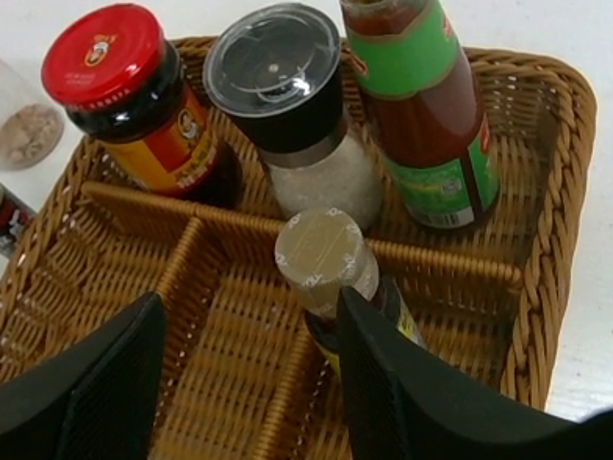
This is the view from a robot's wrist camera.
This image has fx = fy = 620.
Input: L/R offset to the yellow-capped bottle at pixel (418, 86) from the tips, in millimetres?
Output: 62 to the right
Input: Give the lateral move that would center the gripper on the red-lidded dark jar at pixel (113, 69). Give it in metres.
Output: 0.069 to the left
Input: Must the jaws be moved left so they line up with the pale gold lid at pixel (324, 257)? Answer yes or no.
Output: No
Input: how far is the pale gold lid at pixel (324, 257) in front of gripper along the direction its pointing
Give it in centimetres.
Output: 3.2
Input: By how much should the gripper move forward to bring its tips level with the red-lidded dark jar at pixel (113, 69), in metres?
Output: 0.165
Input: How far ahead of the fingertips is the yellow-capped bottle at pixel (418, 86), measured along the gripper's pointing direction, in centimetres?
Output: 11.0
